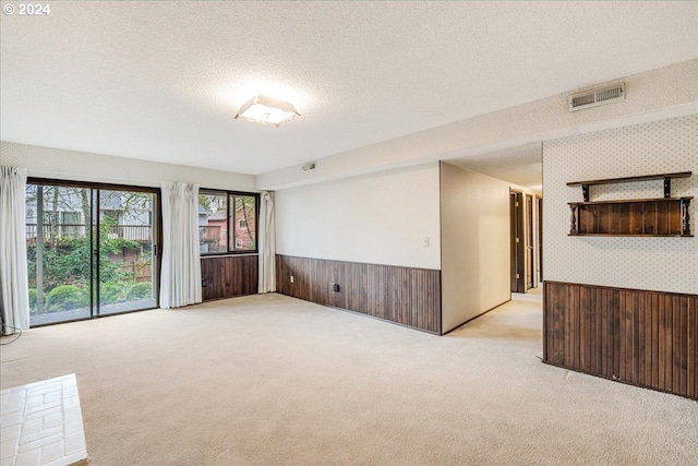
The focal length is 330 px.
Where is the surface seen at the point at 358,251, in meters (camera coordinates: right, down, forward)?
(0.15, 0.30, 5.32)

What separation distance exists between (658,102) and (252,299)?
20.6ft

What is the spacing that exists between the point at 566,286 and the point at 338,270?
3.36m

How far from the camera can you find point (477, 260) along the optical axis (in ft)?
16.5

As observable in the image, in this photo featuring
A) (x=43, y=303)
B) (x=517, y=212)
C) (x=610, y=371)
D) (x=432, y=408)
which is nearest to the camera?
(x=432, y=408)

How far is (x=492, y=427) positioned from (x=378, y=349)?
1615 millimetres

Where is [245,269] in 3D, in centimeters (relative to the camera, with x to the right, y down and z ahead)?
(-220, 77, 698)

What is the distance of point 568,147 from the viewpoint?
316cm

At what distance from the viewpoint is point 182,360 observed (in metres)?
3.46

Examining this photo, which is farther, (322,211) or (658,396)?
(322,211)

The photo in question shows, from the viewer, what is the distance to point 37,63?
91.7 inches

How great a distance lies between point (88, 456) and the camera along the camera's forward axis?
6.53ft

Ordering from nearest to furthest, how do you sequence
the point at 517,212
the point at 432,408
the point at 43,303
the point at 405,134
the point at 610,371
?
the point at 432,408 → the point at 610,371 → the point at 405,134 → the point at 43,303 → the point at 517,212

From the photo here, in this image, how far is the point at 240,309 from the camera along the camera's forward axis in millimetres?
5680

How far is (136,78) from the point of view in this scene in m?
2.58

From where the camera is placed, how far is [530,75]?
2.57 meters

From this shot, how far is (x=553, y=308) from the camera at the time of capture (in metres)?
3.28

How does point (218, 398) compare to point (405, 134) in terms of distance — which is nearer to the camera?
point (218, 398)

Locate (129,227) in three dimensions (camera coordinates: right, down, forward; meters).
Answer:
(-3.77, -0.09, 5.62)

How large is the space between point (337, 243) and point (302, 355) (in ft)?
7.99

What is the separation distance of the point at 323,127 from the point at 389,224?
5.67ft

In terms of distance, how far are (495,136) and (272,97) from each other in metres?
2.22

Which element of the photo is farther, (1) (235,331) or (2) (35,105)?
(1) (235,331)
